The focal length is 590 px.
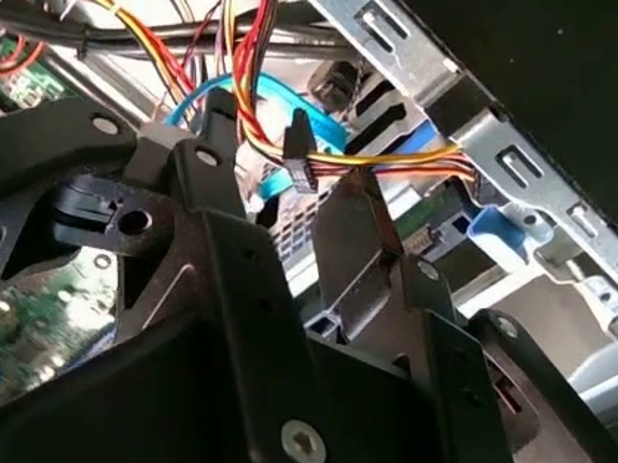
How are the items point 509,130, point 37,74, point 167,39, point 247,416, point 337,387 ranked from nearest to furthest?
point 247,416
point 337,387
point 509,130
point 167,39
point 37,74

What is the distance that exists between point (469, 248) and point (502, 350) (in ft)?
0.18

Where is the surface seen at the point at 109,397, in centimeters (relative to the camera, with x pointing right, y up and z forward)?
(-2.3, -1.9, 6.6)

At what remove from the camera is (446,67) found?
0.13 metres

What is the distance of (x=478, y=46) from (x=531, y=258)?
2.90 inches

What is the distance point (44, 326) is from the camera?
379 millimetres

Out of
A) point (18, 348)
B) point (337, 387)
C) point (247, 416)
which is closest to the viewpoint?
point (247, 416)

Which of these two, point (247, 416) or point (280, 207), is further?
point (280, 207)

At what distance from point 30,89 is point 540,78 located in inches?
10.08

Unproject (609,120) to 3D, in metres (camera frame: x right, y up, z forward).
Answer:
(0.063, 0.024, 0.129)

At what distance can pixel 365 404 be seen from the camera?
3.49 inches

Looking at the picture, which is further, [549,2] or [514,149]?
[514,149]

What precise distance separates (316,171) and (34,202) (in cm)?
9.0

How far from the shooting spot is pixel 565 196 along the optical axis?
0.474ft

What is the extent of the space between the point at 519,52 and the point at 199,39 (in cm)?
14.7

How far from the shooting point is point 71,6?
221 mm

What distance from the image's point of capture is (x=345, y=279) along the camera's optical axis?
0.447ft

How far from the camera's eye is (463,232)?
170 millimetres

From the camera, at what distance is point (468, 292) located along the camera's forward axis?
0.597 ft

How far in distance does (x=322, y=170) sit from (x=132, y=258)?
6.9 centimetres

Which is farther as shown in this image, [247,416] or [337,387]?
[337,387]

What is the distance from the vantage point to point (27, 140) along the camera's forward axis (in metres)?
0.09

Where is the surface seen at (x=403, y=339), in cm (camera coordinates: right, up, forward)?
(1.7, -1.9, 10.9)
